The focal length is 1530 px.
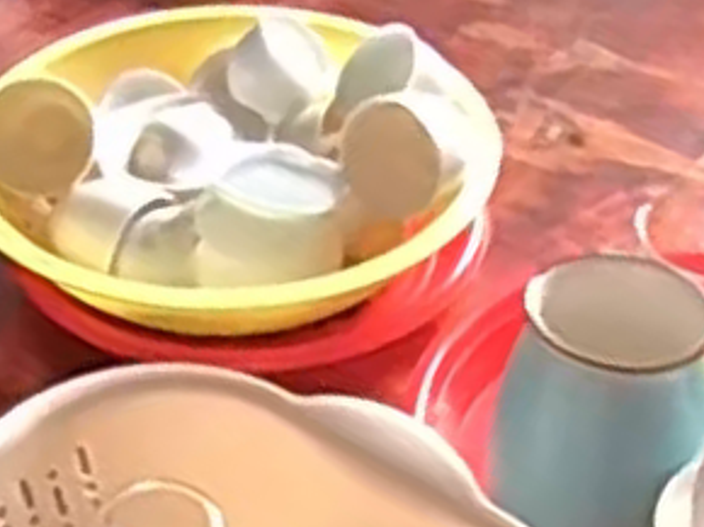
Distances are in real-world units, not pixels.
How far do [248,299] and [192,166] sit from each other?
0.075 metres

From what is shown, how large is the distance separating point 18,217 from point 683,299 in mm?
322

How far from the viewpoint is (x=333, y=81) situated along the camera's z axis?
0.771m

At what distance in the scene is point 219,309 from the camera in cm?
67.6

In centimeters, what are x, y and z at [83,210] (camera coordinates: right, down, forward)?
(-12.9, -2.5, 72.6)

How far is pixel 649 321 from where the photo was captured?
0.552 meters

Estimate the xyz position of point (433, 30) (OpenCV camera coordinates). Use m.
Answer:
(0.050, -0.145, 0.949)

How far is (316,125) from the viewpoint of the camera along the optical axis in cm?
76.1

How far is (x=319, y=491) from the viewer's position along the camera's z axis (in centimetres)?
52.6

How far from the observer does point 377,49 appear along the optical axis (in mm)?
764

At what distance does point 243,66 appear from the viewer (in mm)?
779

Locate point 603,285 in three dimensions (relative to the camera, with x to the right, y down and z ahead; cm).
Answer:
(9.0, 0.7, 56.0)

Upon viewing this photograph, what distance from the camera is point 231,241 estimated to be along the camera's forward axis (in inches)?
26.88

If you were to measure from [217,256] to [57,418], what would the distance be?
0.536ft

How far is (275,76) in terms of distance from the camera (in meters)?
0.772

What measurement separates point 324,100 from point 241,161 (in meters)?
0.077
